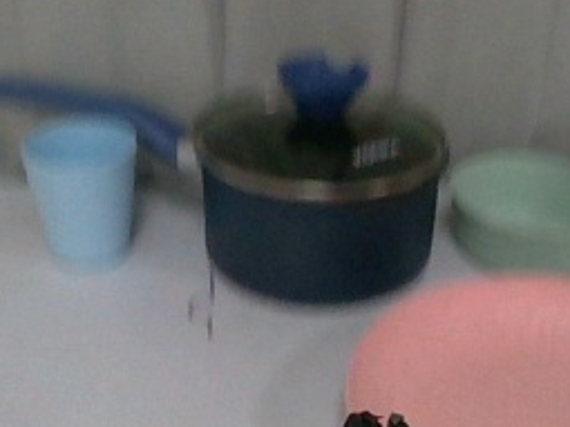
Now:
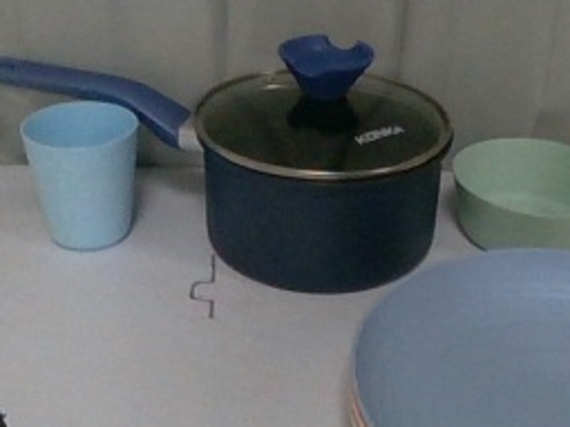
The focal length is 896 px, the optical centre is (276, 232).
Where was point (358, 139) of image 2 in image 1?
[355, 160]
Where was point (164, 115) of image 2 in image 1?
[162, 133]
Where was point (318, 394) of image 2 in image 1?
[314, 411]
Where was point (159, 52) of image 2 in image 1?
[157, 68]
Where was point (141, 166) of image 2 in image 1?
[140, 181]
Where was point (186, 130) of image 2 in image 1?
[185, 149]
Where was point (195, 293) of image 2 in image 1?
[193, 309]
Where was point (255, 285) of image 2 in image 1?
[253, 299]
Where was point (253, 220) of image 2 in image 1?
[250, 236]
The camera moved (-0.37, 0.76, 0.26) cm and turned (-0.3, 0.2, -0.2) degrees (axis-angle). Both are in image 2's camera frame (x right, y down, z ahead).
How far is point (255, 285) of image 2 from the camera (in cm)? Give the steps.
In image 1: (253, 299)
Lens distortion: small
Without the rotation = (253, 299) rotated by (0.3, -0.2, 0.2) degrees = (250, 294)
Parallax in y = 294 - 285 = 9 px, too small to triangulate
Depth ≈ 58.0 cm
